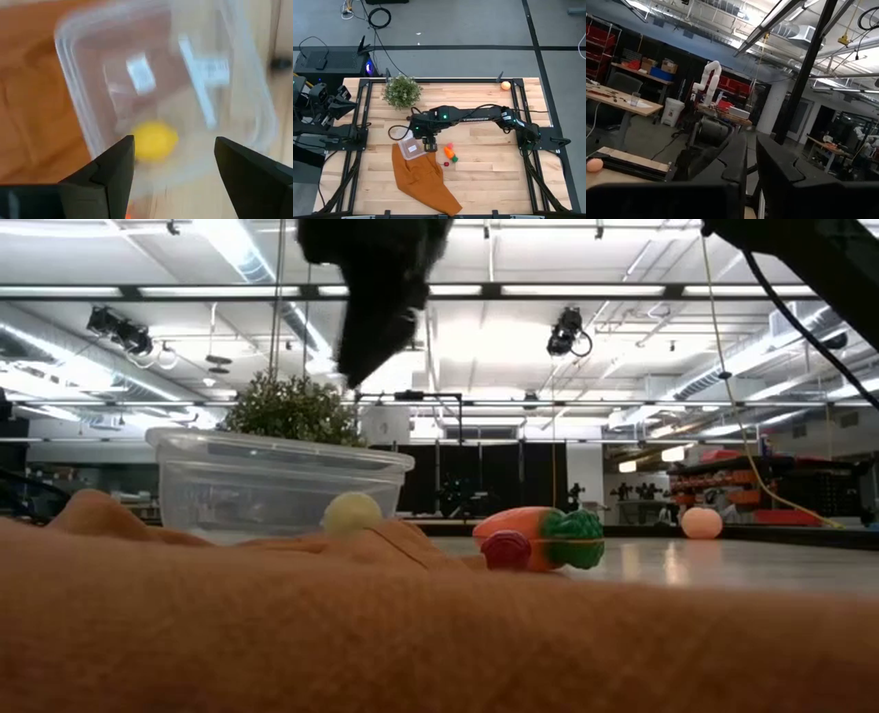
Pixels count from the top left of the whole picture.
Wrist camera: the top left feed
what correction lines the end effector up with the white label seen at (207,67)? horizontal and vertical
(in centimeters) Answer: Before approaching the white label seen at (207,67), the arm must first move 5.7 centimeters right and 2.0 centimeters up.
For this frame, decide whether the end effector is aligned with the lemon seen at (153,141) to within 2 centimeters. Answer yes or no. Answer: no
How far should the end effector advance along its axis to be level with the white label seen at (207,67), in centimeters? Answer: Counting only the direction the gripper points, the white label seen at (207,67) is ahead of the jaw tips by 15.8 centimeters.
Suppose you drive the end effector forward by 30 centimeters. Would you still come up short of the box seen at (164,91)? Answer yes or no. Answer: no
